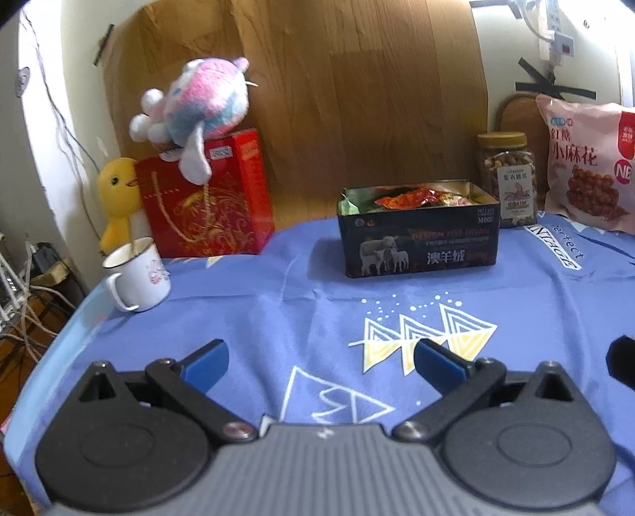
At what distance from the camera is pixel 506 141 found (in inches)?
14.25

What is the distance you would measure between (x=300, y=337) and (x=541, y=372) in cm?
23.9

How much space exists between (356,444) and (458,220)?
316 millimetres

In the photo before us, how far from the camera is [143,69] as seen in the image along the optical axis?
399mm

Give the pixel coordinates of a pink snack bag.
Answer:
(587,158)

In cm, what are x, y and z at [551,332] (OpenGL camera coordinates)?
(22.3, -6.0, -22.5)

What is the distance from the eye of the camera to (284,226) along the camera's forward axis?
55.7 cm

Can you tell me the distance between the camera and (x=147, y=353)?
298 mm

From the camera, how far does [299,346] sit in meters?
0.281

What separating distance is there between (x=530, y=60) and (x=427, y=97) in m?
0.243

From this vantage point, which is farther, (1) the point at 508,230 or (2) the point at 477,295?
(1) the point at 508,230

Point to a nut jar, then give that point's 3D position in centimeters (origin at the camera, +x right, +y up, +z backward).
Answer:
[509, 178], at (29.0, 14.7, -38.3)

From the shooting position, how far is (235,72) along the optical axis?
36.3 centimetres

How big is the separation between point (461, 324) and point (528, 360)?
79 mm

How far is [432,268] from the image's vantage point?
35.2 centimetres

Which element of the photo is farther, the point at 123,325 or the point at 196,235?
the point at 196,235

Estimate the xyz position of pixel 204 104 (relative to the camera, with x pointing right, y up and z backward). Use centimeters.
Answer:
(-16.5, 22.9, -33.2)

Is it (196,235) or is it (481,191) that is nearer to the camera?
(481,191)

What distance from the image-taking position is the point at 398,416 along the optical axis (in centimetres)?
20.3

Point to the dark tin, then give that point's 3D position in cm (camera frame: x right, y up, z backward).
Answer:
(418,242), at (11.0, 3.5, -33.6)
